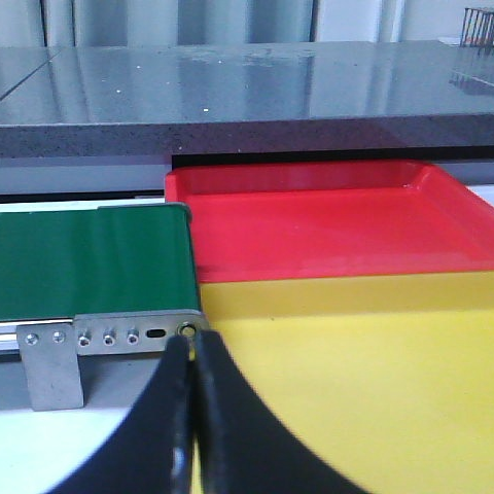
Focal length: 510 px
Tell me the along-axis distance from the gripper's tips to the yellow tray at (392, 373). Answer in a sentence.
Along the gripper's pointing direction, the yellow tray at (392, 373) lies ahead of the fingertips by 20 centimeters.
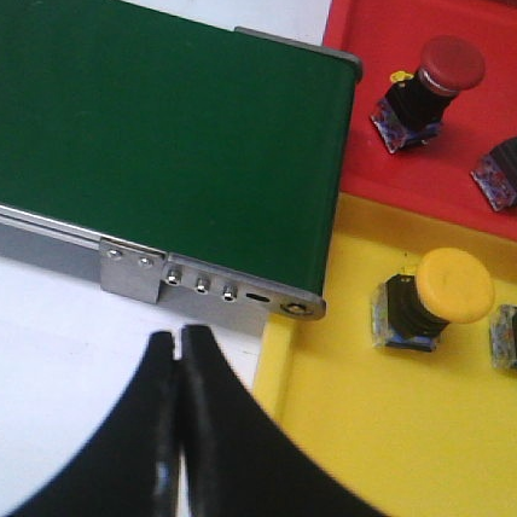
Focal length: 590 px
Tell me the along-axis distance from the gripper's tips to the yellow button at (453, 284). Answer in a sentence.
Along the gripper's pointing direction, the yellow button at (453, 284) lies ahead of the fingertips by 16 centimeters.
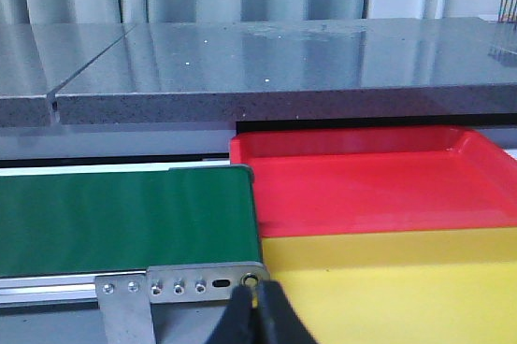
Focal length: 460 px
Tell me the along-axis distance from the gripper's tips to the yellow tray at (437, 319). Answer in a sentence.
Along the gripper's pointing direction, the yellow tray at (437, 319) lies ahead of the fingertips by 20 centimeters.
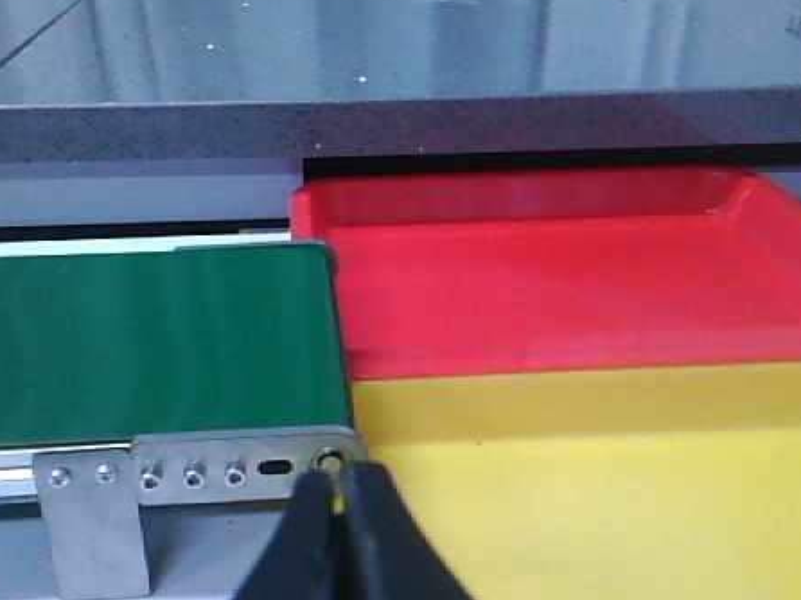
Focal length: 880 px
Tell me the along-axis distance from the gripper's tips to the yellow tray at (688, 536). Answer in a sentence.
Along the gripper's pointing direction, the yellow tray at (688, 536) lies ahead of the fingertips by 20 centimeters.
